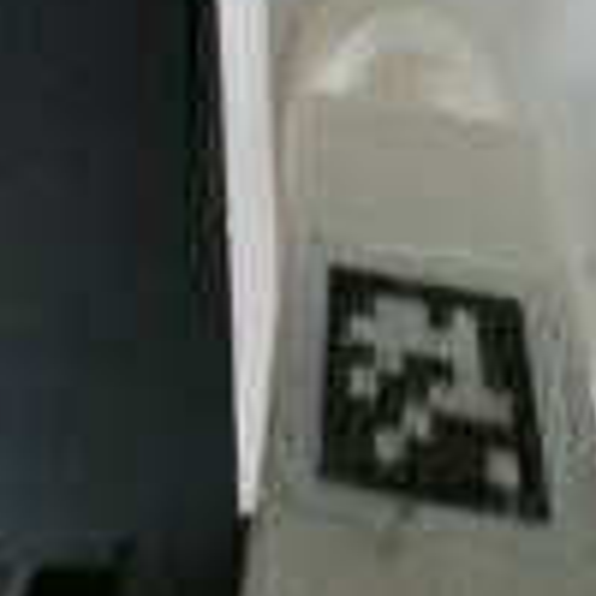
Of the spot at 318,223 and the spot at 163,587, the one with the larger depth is the spot at 163,587.
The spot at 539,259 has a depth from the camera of 10 cm.
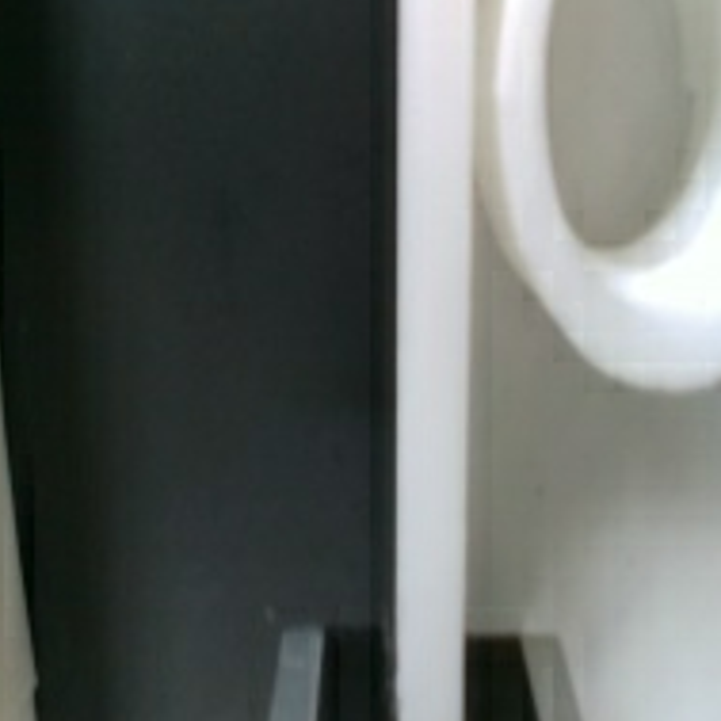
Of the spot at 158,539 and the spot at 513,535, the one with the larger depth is the spot at 158,539.
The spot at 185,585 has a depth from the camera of 12 cm.
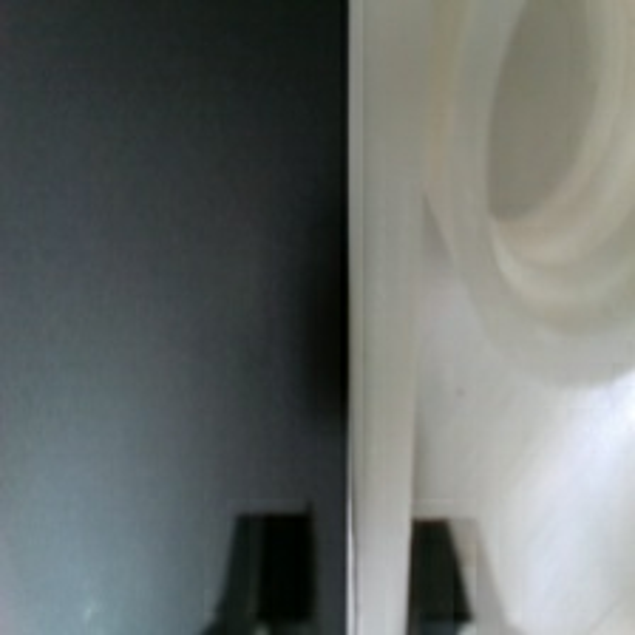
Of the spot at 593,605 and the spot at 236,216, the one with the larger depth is the spot at 593,605.
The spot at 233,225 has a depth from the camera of 7 cm.
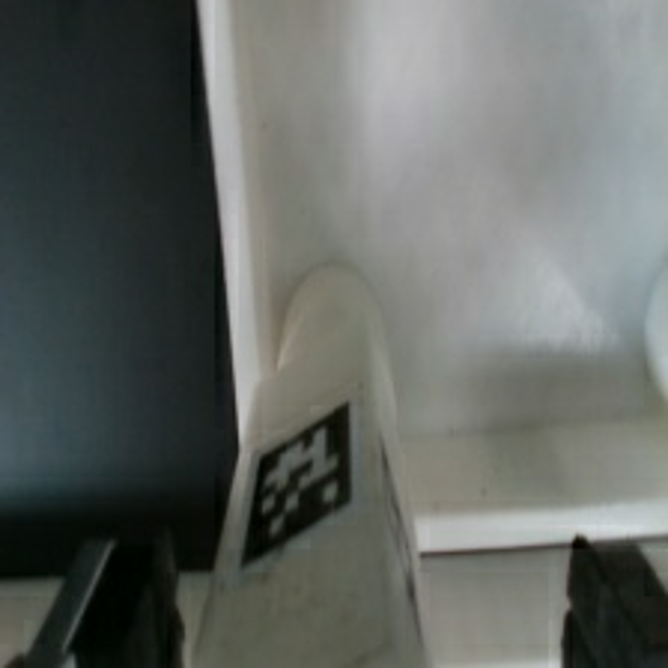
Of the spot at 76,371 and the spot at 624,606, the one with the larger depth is the spot at 76,371.
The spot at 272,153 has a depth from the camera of 14 cm.
